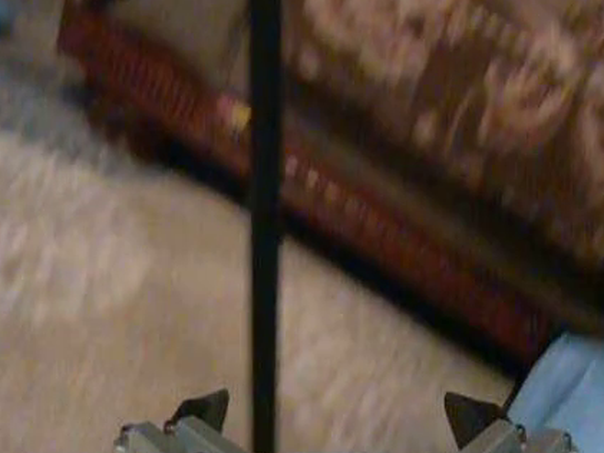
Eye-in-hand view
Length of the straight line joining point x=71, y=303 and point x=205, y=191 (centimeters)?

39.7 cm

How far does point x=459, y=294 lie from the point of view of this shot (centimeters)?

85.2 cm

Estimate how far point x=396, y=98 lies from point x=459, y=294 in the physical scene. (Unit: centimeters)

32.0 cm

